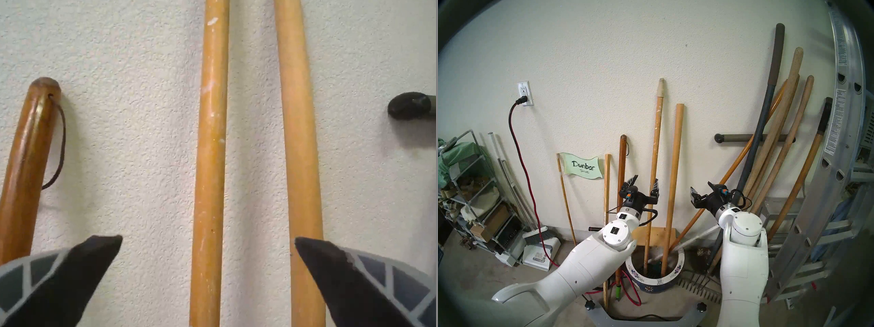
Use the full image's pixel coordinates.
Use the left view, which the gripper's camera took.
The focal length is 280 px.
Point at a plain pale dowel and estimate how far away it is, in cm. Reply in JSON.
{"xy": [297, 122], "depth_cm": 26.2}
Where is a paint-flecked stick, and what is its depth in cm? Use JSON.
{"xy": [211, 122], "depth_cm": 22.9}
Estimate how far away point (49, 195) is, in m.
0.27
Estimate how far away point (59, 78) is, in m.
0.27
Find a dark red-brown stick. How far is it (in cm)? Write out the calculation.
Position in the image: (22, 162)
Opposite edges: (6, 171), (43, 179)
Size in pixels = √((43 − 6)² + (179 − 171)²) = 38 px
Real size ≈ 3.0 cm
Depth = focal length × real size ÷ size in pixels = 280 × 3.0 ÷ 38 = 22.1 cm
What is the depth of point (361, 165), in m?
0.36
